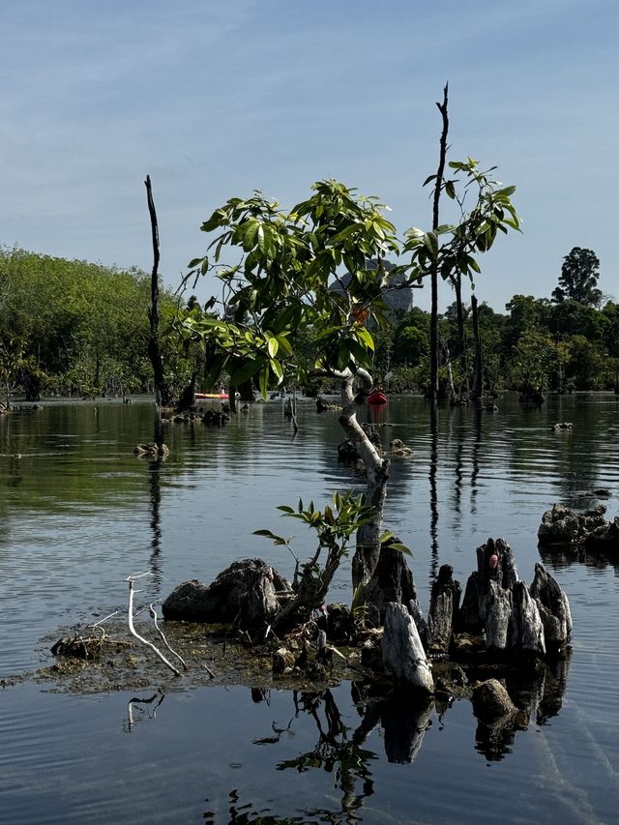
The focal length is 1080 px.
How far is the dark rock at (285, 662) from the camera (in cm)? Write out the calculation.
Opposite edges: (282, 647), (282, 674)
Real size ~ 32.0 cm
Size in the image = 674 - 647 = 27 px
Distance from the camera = focal length * real size / size in the image = 1080 * 32.0 / 27 = 1280.0 cm
